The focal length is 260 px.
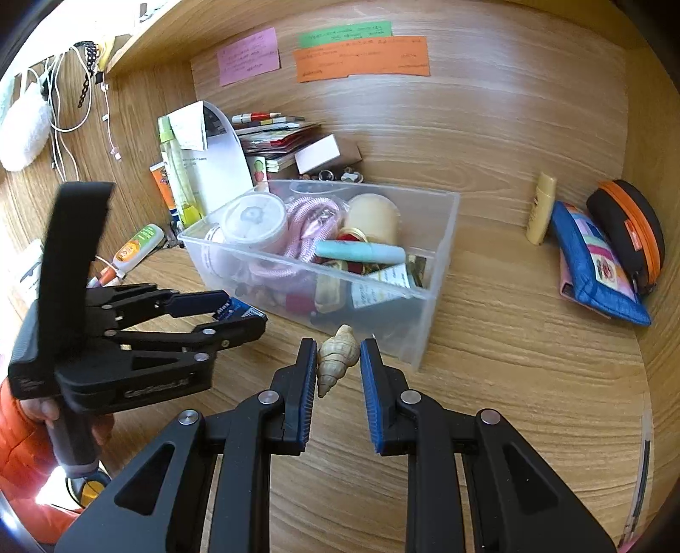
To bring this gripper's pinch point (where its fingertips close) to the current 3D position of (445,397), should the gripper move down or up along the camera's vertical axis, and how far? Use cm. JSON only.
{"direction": "down", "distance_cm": 4.6}

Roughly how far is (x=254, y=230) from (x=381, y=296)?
0.13m

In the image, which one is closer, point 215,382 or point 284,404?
point 284,404

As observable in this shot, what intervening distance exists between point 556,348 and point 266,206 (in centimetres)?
30.3

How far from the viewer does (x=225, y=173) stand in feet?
1.16

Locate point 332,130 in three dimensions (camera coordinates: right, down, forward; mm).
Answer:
(-6, -244, 372)

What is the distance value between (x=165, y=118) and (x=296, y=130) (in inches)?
8.90

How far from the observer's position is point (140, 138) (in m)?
0.33

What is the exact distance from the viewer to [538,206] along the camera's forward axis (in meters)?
0.26

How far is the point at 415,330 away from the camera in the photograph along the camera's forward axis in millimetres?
159

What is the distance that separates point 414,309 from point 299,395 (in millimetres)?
90

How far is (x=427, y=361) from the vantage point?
19.0 centimetres

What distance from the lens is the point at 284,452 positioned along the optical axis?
6.6cm

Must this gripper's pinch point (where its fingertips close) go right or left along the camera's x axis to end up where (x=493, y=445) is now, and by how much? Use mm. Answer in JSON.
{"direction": "right", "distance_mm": 43}

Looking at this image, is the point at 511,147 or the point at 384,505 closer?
the point at 384,505

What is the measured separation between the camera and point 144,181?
37.5 cm

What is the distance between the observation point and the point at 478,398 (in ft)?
0.52

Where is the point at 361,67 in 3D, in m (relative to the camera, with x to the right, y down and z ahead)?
(0.037, -0.312, 0.285)

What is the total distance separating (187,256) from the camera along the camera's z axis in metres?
0.35

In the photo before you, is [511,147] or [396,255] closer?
[396,255]

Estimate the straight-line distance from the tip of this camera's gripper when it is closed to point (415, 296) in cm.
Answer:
5.3

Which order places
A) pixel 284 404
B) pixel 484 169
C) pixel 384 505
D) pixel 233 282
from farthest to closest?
pixel 484 169, pixel 233 282, pixel 384 505, pixel 284 404

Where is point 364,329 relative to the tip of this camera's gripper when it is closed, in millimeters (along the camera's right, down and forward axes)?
(20, -2, 60)

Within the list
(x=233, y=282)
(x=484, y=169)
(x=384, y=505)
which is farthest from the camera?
(x=484, y=169)

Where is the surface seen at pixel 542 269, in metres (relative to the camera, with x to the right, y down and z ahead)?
(0.257, -0.017, 0.251)

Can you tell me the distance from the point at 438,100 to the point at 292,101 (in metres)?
0.24

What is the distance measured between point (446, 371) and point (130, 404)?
203 millimetres
